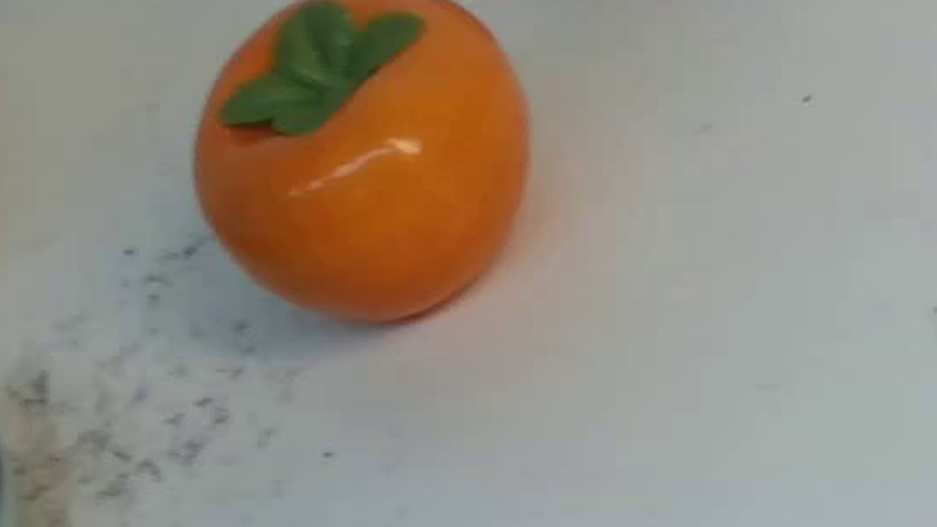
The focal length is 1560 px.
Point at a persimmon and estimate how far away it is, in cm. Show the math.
Location: (364, 120)
Edge pixels: (208, 96), (519, 200)
Apparent size = sqrt((519 - 208)**2 + (200 - 96)**2) = 328 px
Physical size ~ 8.1 cm
Distance from the camera = focal length * physical size / apparent size = 1560 * 8.1 / 328 = 38.5 cm
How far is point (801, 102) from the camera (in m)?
0.40
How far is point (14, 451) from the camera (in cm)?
42.9
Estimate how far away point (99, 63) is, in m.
0.57
